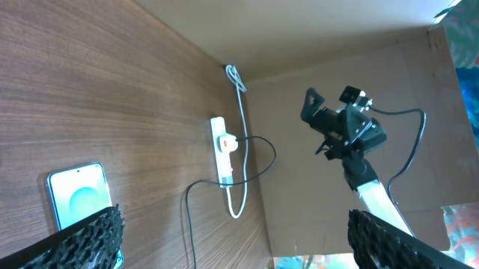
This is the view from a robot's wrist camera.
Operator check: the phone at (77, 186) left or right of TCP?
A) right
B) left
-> B)
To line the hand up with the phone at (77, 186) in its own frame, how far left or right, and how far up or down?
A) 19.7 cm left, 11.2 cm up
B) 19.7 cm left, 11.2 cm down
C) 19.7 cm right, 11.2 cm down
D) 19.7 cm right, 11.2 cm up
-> B)
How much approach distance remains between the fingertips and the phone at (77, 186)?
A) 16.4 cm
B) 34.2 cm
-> A)
